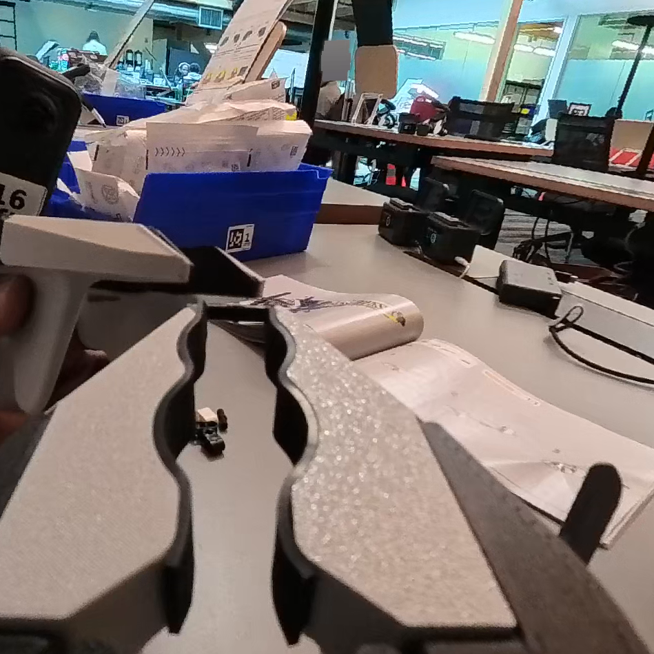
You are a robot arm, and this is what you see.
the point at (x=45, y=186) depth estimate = 24.7 centimeters
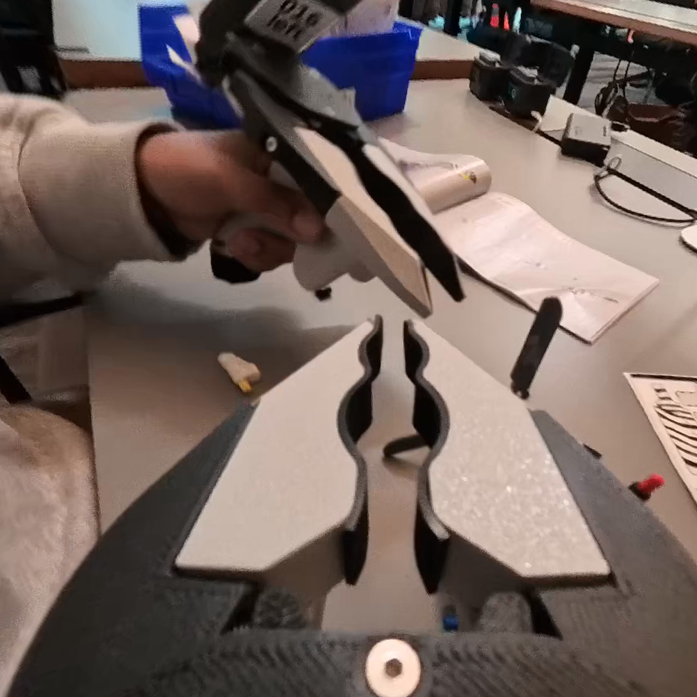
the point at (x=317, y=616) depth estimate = 16.9 centimeters
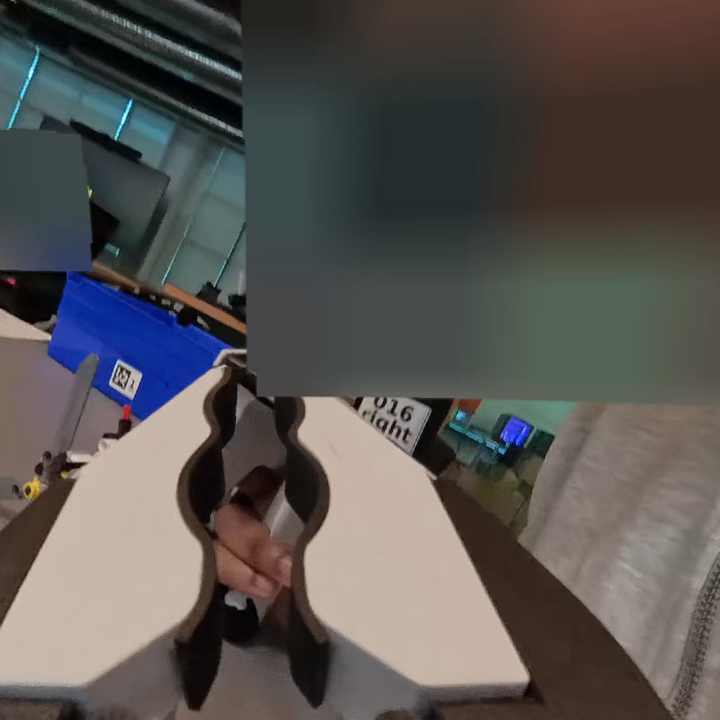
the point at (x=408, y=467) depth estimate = 10.0 centimeters
